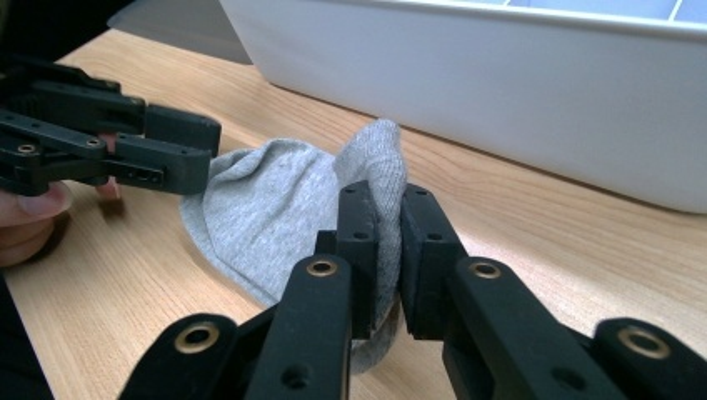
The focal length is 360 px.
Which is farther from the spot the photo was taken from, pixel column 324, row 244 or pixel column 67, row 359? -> Pixel column 67, row 359
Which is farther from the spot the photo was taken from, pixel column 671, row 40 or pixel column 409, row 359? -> Pixel column 409, row 359
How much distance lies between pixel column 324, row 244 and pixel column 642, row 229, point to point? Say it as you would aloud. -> Fourteen centimetres
